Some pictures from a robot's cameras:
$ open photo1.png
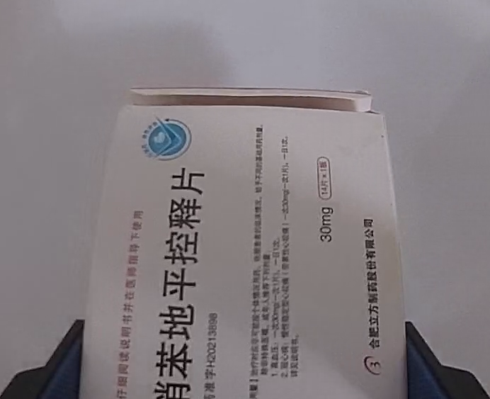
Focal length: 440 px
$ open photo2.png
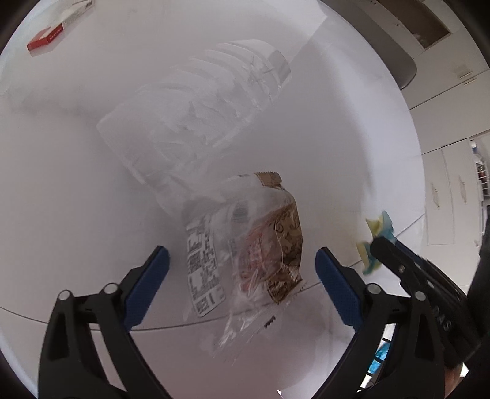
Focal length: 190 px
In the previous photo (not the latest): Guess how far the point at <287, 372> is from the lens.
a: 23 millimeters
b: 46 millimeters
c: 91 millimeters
c
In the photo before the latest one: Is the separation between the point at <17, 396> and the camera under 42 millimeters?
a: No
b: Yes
a
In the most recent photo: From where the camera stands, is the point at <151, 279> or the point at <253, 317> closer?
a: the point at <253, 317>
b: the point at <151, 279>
b
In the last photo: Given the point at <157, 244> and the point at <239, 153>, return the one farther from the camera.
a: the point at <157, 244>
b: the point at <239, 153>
b
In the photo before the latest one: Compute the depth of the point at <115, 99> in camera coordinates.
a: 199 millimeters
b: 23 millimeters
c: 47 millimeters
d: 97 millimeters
a
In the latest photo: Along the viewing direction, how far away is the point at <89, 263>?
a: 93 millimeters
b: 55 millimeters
a
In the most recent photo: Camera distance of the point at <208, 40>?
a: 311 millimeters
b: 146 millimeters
b
